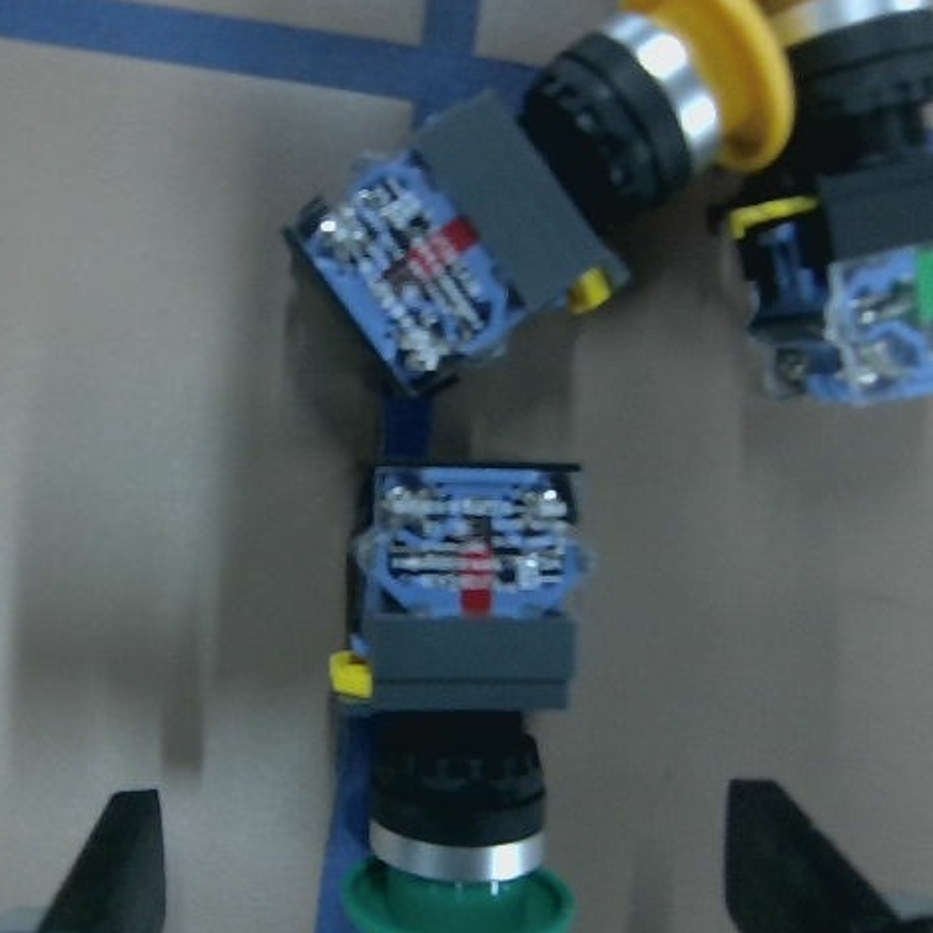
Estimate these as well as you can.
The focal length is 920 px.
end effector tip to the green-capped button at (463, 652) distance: 3 cm
